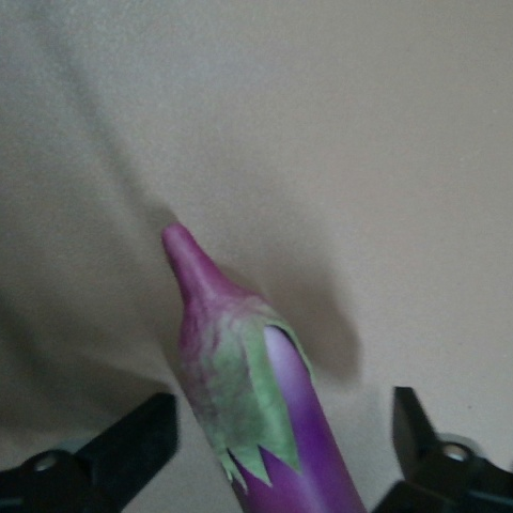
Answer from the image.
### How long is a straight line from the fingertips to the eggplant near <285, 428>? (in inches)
1.9 in

